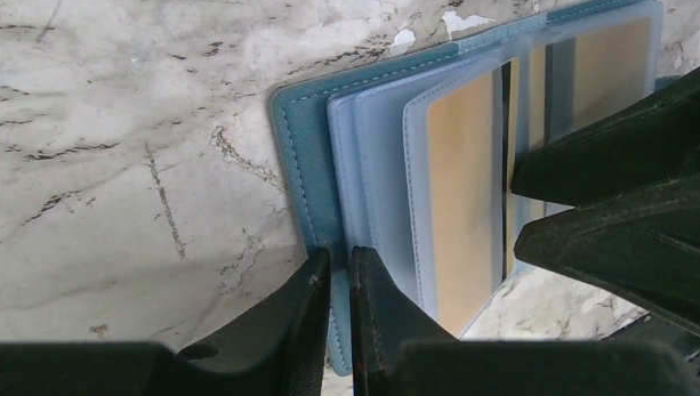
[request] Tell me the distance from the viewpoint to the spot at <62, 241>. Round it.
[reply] 12 centimetres
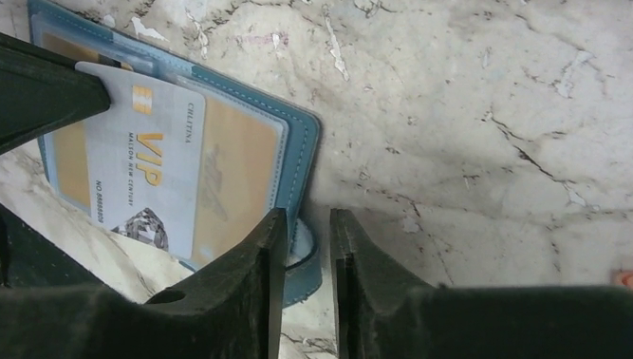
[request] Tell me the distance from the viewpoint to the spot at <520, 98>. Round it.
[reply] 11 centimetres
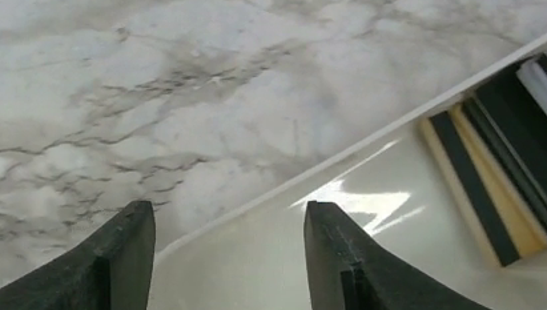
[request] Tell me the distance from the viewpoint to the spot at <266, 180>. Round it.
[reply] 31 centimetres
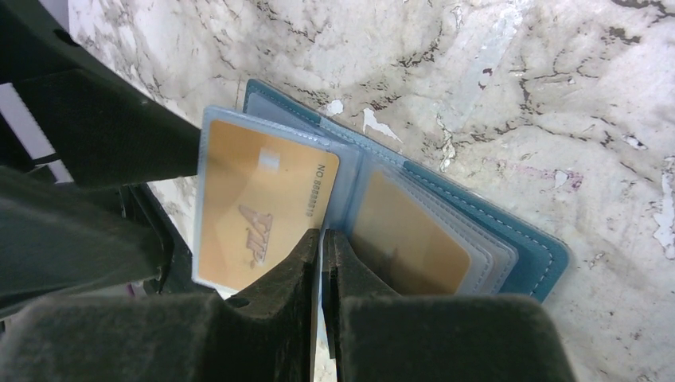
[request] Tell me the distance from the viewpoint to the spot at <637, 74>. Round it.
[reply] 8 centimetres
